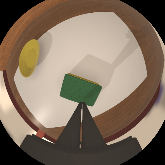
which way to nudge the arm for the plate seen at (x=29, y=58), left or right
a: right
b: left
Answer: b
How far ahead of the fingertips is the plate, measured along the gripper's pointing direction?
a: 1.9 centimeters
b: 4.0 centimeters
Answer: b
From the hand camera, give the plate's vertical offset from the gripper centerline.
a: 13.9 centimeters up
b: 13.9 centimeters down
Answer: a
